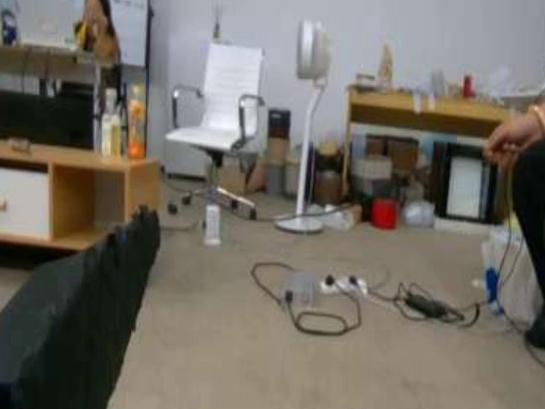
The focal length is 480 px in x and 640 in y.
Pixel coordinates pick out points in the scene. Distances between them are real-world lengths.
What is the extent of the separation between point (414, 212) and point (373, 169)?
42.1 cm

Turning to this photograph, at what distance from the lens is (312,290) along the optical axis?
1978 mm

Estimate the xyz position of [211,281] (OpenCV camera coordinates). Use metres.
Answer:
(-0.260, 0.256, 2.109)

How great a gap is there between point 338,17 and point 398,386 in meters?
3.628

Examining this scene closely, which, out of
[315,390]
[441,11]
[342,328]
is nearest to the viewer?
[315,390]

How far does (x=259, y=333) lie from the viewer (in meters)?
1.648

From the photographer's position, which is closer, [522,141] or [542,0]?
[522,141]

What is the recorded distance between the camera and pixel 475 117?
362.7cm

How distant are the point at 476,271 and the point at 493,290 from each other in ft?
2.087

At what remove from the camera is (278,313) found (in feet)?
5.981

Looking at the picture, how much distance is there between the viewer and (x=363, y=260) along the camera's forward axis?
257.3 centimetres

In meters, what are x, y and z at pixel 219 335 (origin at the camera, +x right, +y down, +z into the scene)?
(-0.173, 0.332, 1.610)

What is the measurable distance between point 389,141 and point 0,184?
125.47 inches

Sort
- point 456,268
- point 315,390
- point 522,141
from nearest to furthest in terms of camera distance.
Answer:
point 522,141 → point 315,390 → point 456,268

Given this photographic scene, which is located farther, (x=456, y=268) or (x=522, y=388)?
(x=456, y=268)

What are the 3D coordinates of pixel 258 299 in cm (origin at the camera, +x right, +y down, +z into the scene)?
(-5.1, 29.3, 193.5)

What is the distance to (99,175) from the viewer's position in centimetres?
200.2

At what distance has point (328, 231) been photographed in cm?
312.6

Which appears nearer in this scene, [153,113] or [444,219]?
[444,219]

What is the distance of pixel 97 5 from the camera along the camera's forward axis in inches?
140.88

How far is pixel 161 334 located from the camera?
159.3 cm

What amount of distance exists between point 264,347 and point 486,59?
3.800 m

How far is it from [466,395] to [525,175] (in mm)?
587
